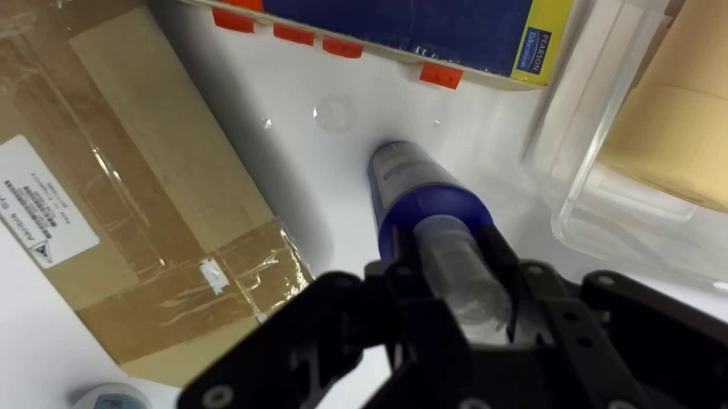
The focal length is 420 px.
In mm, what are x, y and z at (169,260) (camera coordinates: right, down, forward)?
(-123, 34, 260)

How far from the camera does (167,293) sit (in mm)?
268

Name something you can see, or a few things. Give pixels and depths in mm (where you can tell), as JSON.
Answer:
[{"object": "blue shoulder", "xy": [441, 201], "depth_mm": 174}, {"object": "clear container", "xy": [588, 151]}]

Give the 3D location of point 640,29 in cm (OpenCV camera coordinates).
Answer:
(12.7, -8.2, 19.4)

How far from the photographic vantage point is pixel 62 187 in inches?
9.65

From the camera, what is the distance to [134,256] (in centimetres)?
25.9

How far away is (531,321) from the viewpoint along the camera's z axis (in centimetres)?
10.8

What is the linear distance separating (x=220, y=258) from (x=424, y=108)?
0.571 ft

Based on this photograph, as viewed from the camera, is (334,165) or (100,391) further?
(100,391)

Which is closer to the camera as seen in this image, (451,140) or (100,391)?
(451,140)

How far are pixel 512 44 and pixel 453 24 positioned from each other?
0.038m

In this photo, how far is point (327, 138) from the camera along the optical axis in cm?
30.6

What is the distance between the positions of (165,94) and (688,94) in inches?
11.56

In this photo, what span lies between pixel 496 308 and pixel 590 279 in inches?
1.11

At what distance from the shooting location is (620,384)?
0.242 feet

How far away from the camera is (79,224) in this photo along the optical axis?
0.253m

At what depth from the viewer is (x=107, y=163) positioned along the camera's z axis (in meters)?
0.241

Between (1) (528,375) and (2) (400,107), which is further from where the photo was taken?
(2) (400,107)
